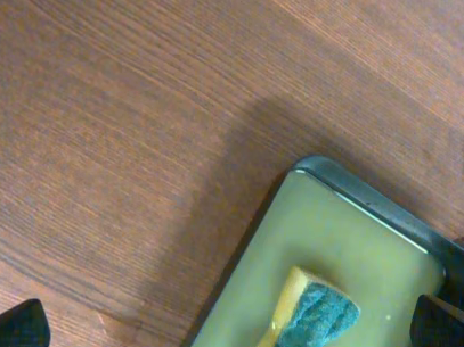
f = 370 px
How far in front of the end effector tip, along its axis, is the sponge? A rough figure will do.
13 centimetres ahead.
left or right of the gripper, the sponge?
From what I can see, right.
